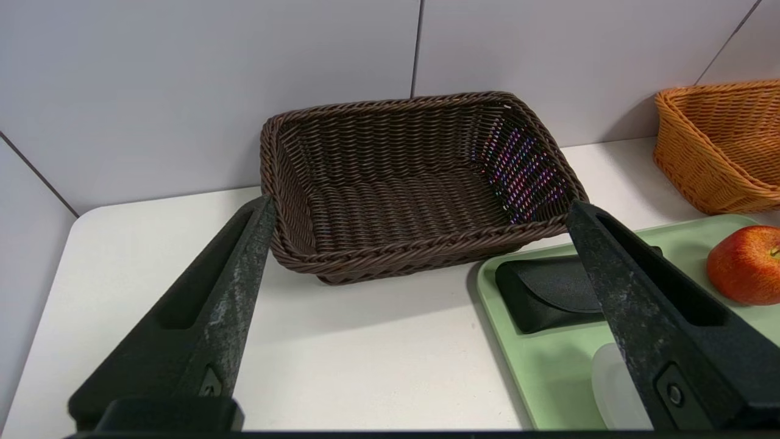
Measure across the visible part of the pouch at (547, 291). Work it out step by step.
Real size ≈ 6.7 cm
Opposite edges: (542, 259), (554, 327)
Apparent size = √((554 - 542)² + (327 - 259)²) = 69 px
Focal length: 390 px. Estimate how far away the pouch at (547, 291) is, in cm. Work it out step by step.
Distance from the camera = focal length · real size / apparent size = 390 · 6.7 / 69 = 37.9 cm
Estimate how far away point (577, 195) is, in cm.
36.9
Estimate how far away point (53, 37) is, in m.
0.319
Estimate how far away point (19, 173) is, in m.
0.386
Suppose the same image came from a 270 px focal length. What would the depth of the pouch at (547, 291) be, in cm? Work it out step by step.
Distance from the camera = focal length · real size / apparent size = 270 · 6.7 / 69 = 26.2 cm
